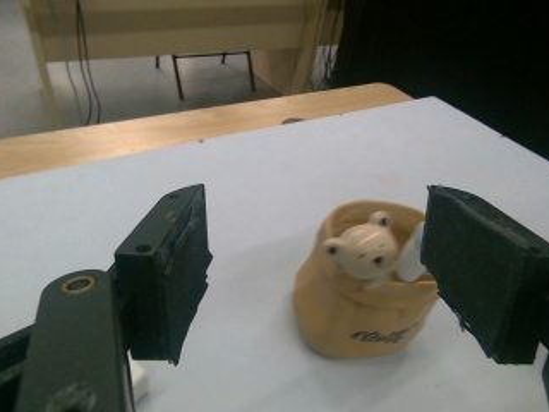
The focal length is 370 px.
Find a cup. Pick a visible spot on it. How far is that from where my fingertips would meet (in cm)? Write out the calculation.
Where the fingertips would meet: pixel (310, 212), depth ~ 11.2 cm
Cup: pixel (364, 290), depth ~ 18.9 cm
Forward = object depth - fingertip depth = 18.9 - 11.2 = 7.7 cm
Right of the fingertips ~ 3.4 cm
Down from the fingertips ~ 4.1 cm
Total distance = sqrt(forward**2 + right**2 + down**2) = sqrt(7.7**2 + 3.4**2 + 4.1**2) = 9.4 cm
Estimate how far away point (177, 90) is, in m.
1.938
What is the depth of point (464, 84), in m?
1.079
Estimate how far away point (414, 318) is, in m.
0.207
